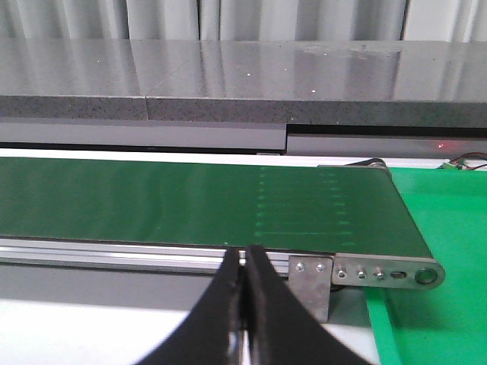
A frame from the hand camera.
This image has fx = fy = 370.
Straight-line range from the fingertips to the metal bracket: 18.7 centimetres.
